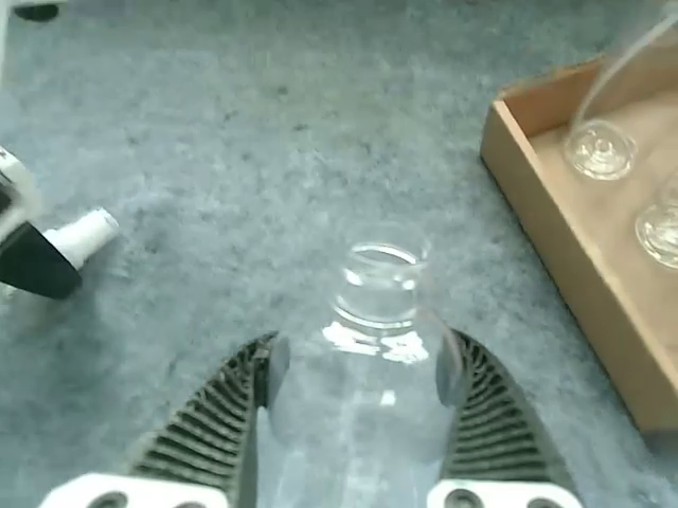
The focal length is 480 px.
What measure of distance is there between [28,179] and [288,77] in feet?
0.525

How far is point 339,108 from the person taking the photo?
0.275 metres

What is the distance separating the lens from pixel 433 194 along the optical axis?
252 millimetres

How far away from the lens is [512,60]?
0.283 meters

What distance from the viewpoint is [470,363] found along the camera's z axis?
0.361 feet

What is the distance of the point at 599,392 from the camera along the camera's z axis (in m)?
0.210

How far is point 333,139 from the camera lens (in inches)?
10.54

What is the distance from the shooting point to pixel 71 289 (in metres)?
0.207

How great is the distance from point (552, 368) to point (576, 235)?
0.206 feet

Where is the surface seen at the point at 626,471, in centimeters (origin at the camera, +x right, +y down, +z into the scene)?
(11.4, 9.0, 19.8)

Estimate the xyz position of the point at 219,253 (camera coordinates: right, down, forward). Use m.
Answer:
(-0.067, -0.001, 0.244)

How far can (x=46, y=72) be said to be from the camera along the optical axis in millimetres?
295

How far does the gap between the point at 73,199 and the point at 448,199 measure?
202 mm

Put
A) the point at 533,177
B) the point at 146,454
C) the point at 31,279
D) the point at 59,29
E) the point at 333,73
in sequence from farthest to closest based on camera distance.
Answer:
the point at 59,29, the point at 333,73, the point at 533,177, the point at 31,279, the point at 146,454

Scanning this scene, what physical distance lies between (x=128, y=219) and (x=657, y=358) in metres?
0.249

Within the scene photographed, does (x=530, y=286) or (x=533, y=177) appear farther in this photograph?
(x=530, y=286)

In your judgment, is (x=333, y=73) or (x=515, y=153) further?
(x=333, y=73)

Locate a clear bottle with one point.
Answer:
(378,319)
